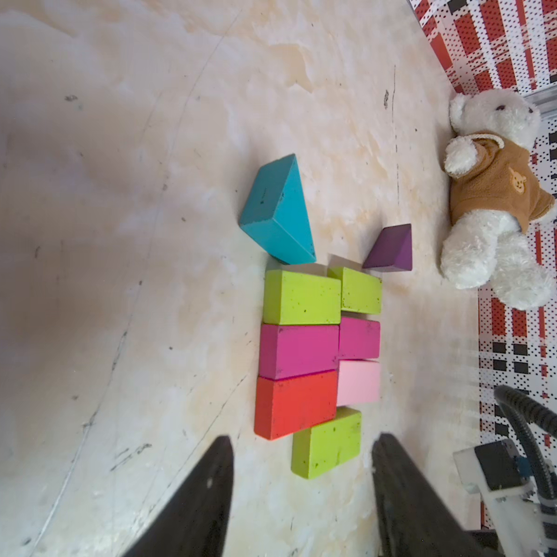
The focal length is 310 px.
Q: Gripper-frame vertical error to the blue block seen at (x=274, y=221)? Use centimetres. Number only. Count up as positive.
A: 3.9
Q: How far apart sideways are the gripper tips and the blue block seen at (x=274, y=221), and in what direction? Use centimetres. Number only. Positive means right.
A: -1.4
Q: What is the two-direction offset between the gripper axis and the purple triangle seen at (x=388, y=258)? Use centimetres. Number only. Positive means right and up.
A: [7.4, -2.0]
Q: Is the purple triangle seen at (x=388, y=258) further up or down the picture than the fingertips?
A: up
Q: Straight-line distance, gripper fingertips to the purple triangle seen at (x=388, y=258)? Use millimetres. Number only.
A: 198
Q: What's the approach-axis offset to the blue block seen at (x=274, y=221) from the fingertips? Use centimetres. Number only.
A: 9.0
